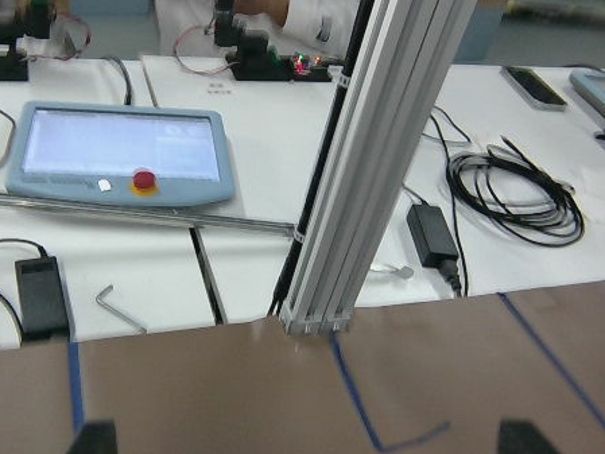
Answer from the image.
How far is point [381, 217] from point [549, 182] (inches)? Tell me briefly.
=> I get 25.5 inches.
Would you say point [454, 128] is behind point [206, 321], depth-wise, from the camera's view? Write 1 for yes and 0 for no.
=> 1
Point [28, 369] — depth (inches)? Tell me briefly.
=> About 21.1 inches from the camera.
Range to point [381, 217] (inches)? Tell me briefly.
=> Point [381, 217] sits about 21.5 inches away.
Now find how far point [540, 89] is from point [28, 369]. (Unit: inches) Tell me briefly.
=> 48.4 inches
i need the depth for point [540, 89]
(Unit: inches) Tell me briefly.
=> Close to 55.2 inches.
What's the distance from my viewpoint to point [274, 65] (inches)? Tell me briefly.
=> Its depth is about 46.5 inches.
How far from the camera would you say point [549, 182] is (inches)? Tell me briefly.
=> Its depth is about 42.8 inches.
